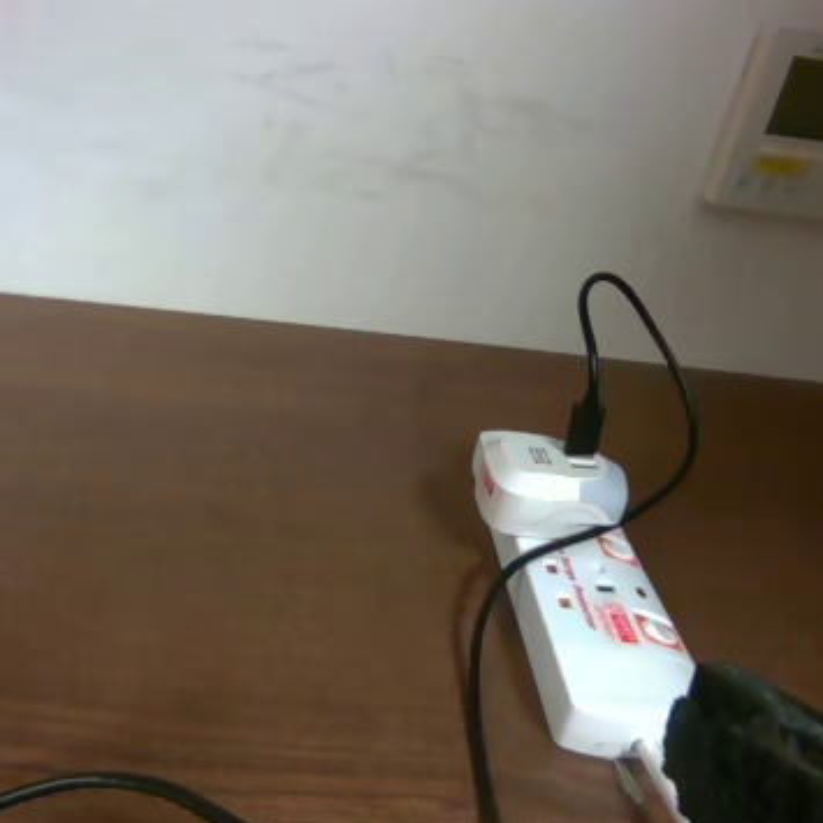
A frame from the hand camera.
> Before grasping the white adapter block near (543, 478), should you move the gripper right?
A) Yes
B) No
A) Yes
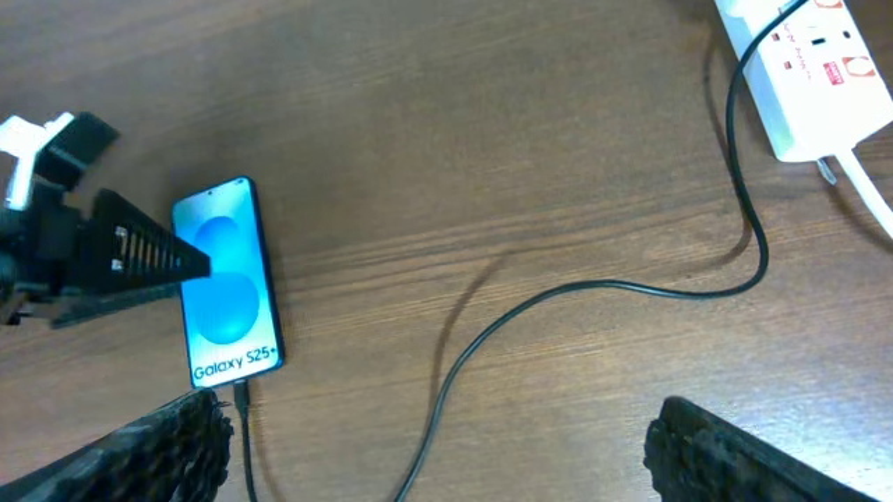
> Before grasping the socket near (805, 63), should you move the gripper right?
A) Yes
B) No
A) Yes
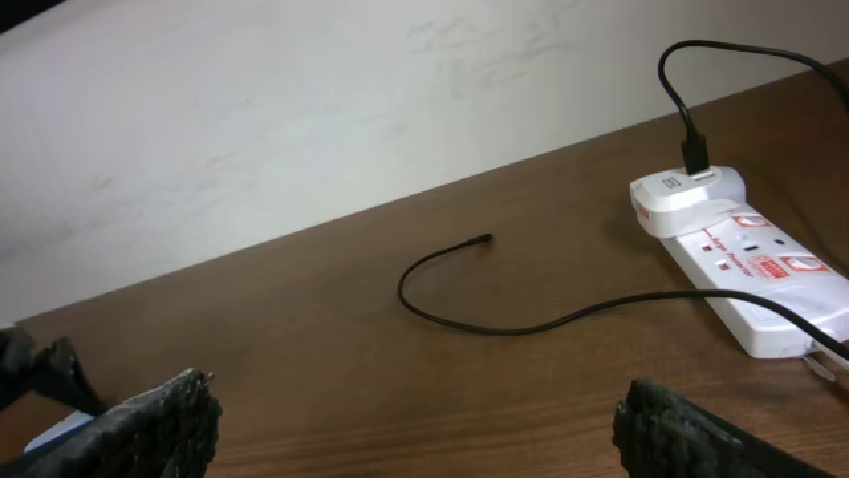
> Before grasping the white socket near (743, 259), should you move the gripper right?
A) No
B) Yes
B) Yes
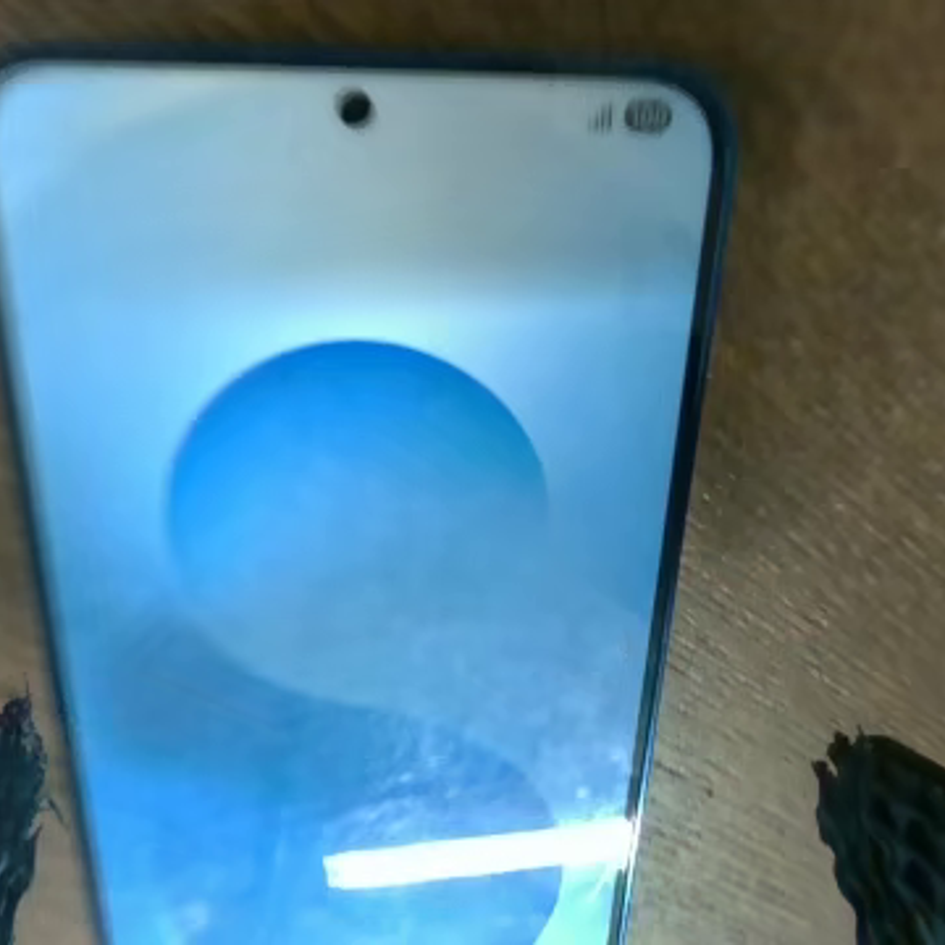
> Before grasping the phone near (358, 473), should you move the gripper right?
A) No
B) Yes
A) No
